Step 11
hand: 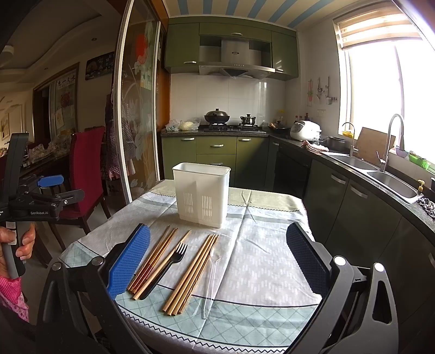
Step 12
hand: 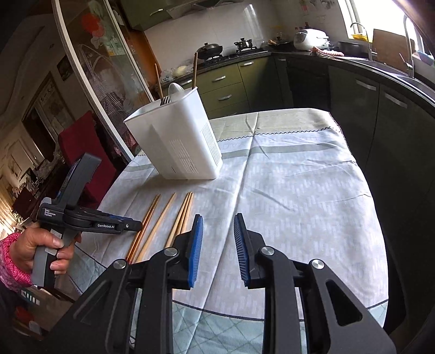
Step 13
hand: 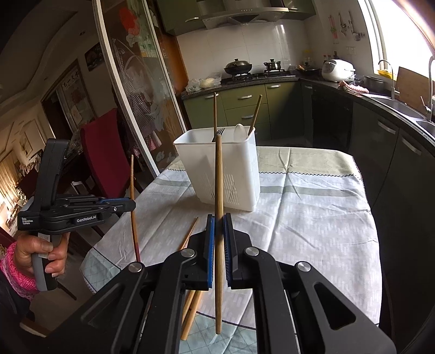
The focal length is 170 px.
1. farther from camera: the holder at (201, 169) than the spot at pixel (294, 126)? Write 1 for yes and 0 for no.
0
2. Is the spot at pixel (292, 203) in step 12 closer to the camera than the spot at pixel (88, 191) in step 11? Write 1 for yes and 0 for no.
1
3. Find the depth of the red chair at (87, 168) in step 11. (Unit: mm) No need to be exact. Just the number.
941
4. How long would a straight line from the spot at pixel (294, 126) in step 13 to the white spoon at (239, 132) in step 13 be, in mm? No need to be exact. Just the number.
1748
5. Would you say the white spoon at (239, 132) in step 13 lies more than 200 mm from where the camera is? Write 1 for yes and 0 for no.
1
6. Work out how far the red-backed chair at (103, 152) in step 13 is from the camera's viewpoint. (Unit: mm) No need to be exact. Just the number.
928
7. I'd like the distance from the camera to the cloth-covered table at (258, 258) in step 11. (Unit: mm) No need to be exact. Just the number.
344
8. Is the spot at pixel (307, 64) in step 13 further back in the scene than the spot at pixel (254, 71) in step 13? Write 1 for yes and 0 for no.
0
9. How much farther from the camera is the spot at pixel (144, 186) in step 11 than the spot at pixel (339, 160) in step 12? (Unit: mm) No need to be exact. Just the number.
1152
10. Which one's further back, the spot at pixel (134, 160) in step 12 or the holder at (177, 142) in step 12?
spot at pixel (134, 160) in step 12
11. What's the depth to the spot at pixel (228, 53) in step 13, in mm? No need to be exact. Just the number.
1689
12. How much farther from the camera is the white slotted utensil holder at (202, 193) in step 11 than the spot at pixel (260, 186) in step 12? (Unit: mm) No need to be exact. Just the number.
159
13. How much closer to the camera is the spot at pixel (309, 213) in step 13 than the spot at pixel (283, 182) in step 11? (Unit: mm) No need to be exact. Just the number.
1277
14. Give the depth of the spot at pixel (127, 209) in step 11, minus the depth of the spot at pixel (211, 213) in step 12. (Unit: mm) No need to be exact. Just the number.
256
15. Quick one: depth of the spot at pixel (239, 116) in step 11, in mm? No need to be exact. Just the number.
2311
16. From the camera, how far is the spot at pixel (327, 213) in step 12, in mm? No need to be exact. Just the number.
187
